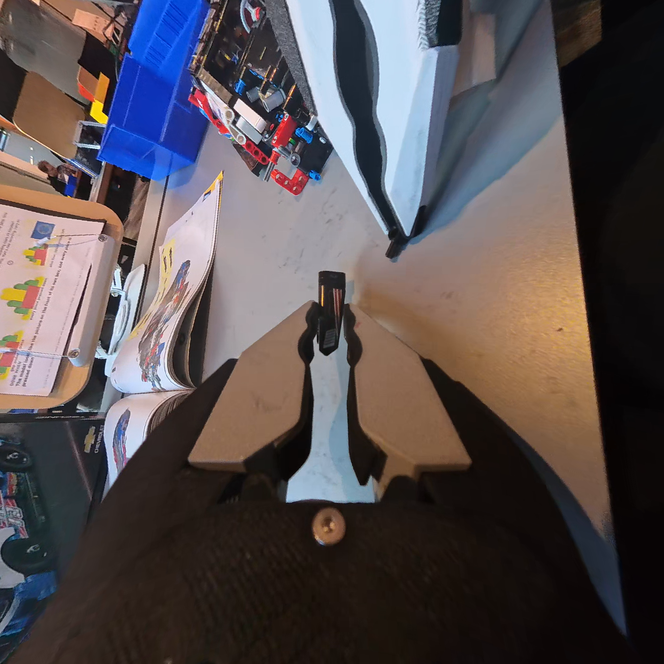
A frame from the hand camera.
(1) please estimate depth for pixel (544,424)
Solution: 9.0 cm
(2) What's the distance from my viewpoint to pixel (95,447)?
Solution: 47.6 cm
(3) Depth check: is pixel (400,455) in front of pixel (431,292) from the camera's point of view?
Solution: yes
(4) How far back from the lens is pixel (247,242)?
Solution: 26.1 cm
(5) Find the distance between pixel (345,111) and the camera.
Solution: 11.6 cm
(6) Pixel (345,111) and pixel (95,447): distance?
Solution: 61.7 cm
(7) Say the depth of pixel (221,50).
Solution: 23.6 cm
